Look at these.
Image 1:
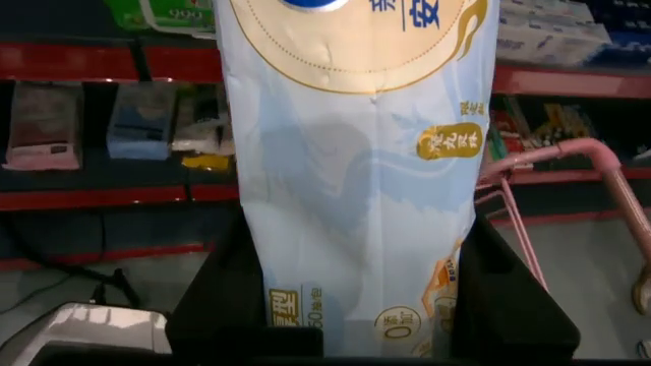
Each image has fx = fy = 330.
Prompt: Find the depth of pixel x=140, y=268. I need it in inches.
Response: about 43.1 inches

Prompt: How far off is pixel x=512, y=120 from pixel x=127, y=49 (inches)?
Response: about 37.8 inches

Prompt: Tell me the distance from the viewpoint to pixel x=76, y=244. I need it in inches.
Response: about 39.3 inches

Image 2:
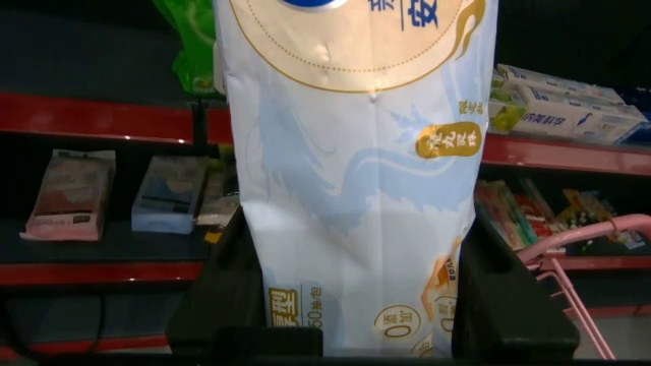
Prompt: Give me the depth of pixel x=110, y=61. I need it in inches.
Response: about 15.5 inches

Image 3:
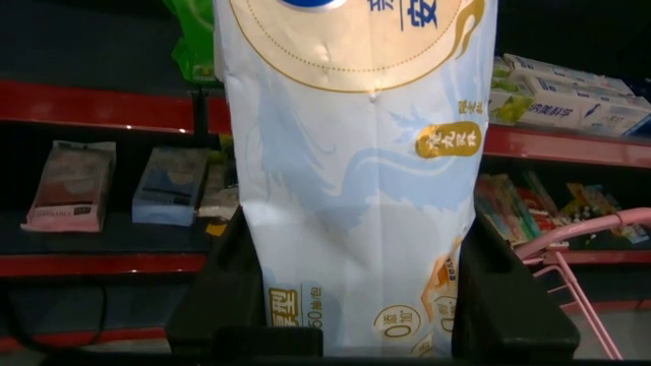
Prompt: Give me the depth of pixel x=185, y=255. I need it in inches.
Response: about 27.0 inches

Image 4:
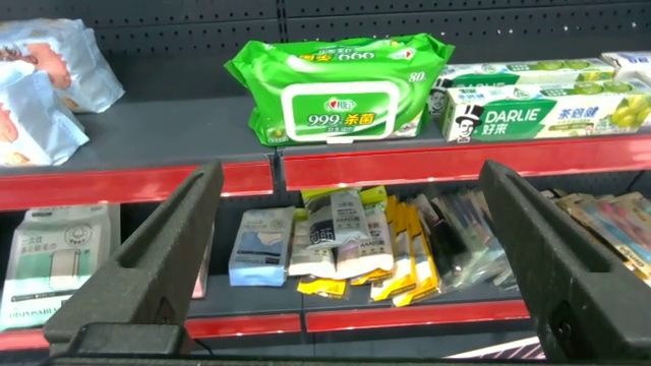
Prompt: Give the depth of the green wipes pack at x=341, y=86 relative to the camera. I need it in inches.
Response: about 12.8 inches

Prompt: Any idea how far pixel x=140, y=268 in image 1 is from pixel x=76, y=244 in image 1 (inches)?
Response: about 7.5 inches

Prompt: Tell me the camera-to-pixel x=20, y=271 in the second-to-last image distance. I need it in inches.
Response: about 24.6 inches

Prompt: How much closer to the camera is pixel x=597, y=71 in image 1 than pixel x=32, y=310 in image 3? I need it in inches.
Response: 14.4 inches

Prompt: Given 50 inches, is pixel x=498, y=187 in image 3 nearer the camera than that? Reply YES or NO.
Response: YES

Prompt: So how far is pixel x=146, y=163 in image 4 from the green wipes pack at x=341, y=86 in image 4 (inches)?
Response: about 9.4 inches

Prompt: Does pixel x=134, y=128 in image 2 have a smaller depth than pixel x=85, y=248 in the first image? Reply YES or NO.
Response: YES

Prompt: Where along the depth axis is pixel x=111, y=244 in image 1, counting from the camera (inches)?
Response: about 40.6 inches

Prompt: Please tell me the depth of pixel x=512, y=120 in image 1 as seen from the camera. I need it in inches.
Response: about 37.8 inches

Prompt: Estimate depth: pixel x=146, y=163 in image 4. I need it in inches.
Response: about 15.3 inches

